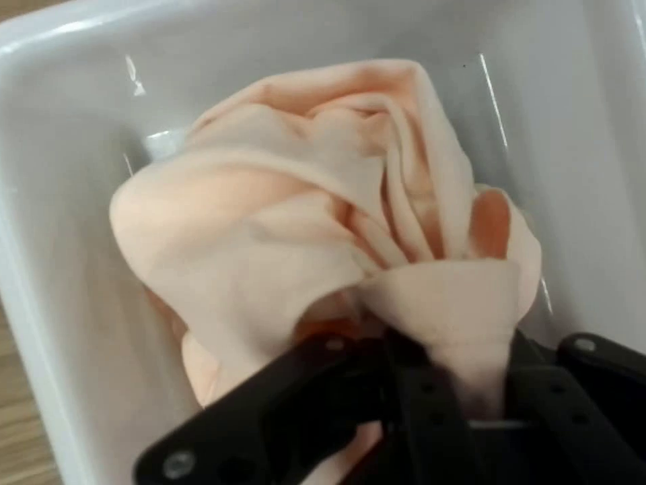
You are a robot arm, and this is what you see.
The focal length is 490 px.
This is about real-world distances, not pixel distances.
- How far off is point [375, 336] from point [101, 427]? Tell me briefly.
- approx 131 mm
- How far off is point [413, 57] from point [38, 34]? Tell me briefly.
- approx 174 mm
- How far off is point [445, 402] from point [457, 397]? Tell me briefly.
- approx 4 mm
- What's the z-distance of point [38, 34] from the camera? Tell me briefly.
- Somewhere near 167 mm.
